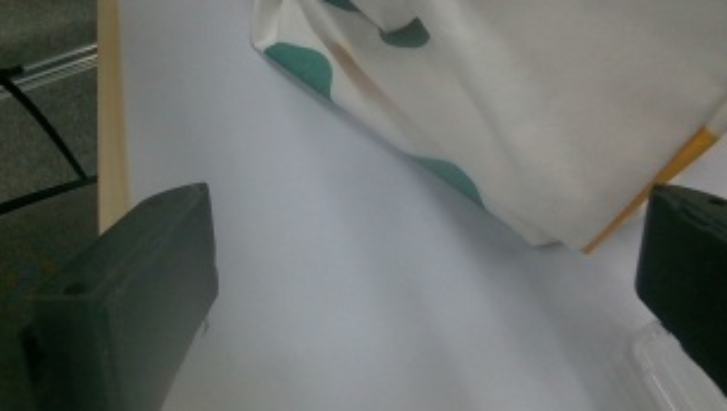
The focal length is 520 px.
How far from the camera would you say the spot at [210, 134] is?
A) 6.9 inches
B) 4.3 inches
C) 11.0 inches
C)

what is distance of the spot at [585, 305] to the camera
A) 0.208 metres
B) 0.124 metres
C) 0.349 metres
A)

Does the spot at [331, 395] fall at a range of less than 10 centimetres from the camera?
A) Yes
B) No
B)

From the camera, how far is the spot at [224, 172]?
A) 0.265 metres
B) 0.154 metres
A)

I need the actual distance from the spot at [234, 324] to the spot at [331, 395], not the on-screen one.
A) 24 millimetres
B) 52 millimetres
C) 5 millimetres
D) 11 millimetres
B)

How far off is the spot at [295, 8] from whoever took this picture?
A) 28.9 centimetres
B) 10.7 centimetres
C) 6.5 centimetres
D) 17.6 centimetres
A)

